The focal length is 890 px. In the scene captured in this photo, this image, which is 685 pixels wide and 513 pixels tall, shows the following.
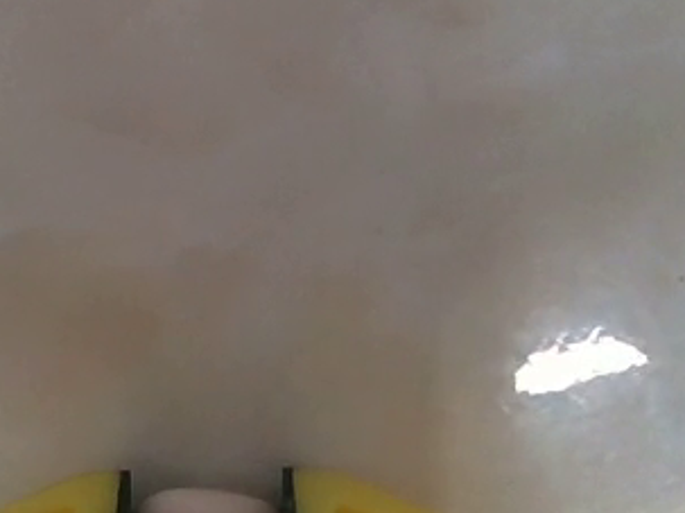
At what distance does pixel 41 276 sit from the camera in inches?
3.35

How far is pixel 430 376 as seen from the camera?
0.092m

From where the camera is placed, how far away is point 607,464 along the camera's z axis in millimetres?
97

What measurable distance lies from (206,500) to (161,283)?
2.3 cm

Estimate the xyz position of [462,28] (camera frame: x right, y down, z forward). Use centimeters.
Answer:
(1.0, -2.0, 8.0)

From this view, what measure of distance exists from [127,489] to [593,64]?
0.058m

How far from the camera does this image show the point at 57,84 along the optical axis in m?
0.079

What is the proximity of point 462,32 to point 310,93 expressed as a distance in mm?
14

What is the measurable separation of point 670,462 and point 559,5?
48 mm

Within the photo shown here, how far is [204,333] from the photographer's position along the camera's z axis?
8.9cm

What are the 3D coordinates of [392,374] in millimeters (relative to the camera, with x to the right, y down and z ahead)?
(5, 12, 91)

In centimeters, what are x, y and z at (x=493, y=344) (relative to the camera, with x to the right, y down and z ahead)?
(1.4, 0.8, 9.1)

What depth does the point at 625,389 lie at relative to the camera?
94 millimetres

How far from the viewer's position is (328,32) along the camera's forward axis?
7.9cm

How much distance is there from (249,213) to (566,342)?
1.32 inches

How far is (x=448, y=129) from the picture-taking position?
0.083 meters

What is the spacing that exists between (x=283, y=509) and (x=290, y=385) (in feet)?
0.040

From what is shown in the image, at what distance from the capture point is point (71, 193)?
0.082 m
